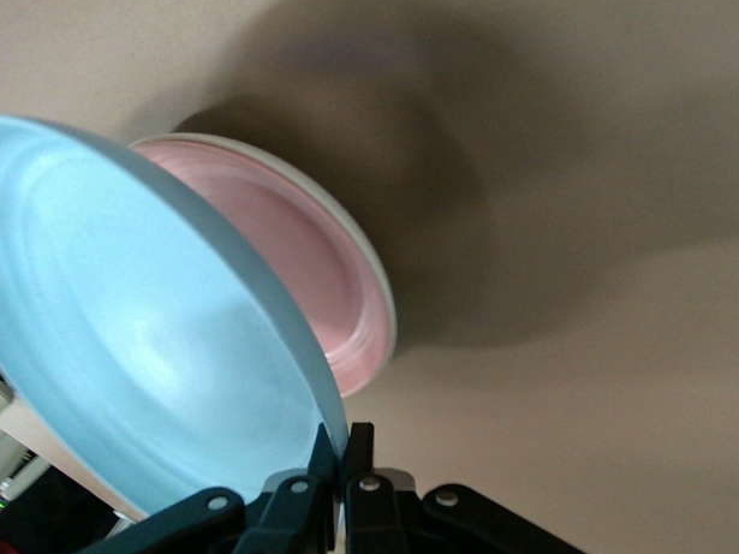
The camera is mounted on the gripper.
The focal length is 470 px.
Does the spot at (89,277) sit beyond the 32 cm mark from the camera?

no

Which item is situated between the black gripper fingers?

The edge of the light blue dish is between the black gripper fingers.

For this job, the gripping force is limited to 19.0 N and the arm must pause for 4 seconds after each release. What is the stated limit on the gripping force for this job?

19.0 N

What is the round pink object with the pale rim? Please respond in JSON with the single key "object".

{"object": "dish"}

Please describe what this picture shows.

The picture shows a black gripper holding a light blue dish, with a pink dish partly hidden behind it against a plain beige surface.

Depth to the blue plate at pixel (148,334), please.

approximately 19.2 cm

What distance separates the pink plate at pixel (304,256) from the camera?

approximately 25.6 cm

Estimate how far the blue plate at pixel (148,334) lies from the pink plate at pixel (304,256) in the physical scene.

approximately 9.2 cm

